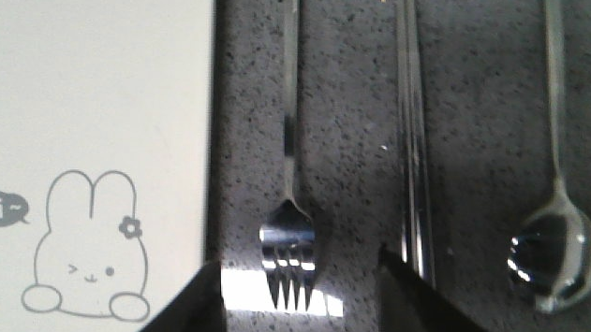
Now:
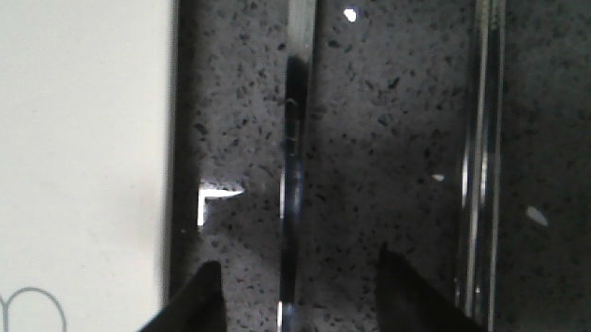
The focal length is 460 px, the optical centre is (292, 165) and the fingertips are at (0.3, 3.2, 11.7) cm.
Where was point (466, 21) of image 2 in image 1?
out of view
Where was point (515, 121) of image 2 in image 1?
[427, 35]
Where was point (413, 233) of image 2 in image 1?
[370, 113]
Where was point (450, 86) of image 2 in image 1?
[385, 17]
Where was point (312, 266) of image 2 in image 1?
[305, 142]
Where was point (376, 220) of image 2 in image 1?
[346, 107]
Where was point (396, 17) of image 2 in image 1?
out of view
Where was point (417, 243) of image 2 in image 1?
[373, 120]
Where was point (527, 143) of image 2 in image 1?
[436, 48]
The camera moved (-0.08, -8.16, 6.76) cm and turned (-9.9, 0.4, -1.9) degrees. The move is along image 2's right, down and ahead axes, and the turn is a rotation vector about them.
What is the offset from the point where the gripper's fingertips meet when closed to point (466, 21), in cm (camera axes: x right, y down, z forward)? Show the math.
In image 1: out of view, so can't triangulate
Depth by eye ≈ 13.3 cm
Right of the camera = (x - centre x) · depth / focal length = (466 - 292) · 13.3 / 460 = 5.0 cm
Down from the camera = (y - centre y) · depth / focal length = (21 - 165) · 13.3 / 460 = -4.2 cm
From the fingertips = (right, down, depth) - fingertips = (5.0, -4.2, 13.3) - (0.3, 3.2, 11.7) = (4.7, -7.4, 1.6) cm
Between the fingers? no
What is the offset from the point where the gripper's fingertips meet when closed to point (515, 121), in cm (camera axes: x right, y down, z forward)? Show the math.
In image 1: (427, 35)
Lens distortion: small
Without the rotation = (427, 35) rotated by (9.9, -0.4, 1.9) degrees = (438, -51)
Disparity in y = -51 - 121 = -172 px
Pixels from centre = -51 - 165 = -216 px
Depth = (focal length · move down - pixels from centre · move ahead) / disparity = (460 · (-8.16) - (-216) · 6.76) / (-172) = (-3753.6 - (-1460.16)) / (-172) = -2293.44 / (-172) = 13.3 cm
Right of the camera = (x - centre x) · depth / focal length = (515 - 292) · 13.3 / 460 = 6.4 cm
Down from the camera = (y - centre y) · depth / focal length = (121 - 165) · 13.3 / 460 = -1.3 cm
From the fingertips = (right, down, depth) - fingertips = (6.4, -1.3, 13.3) - (0.3, 3.2, 11.7) = (6.1, -4.5, 1.6) cm
Between the fingers? no
